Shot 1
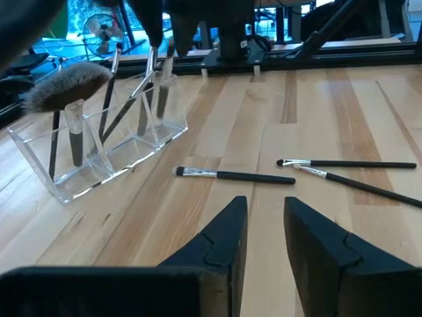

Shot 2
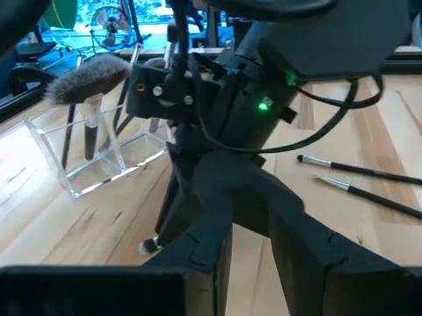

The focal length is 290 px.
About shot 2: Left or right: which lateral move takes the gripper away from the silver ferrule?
left
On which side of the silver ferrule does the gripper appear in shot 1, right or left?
right
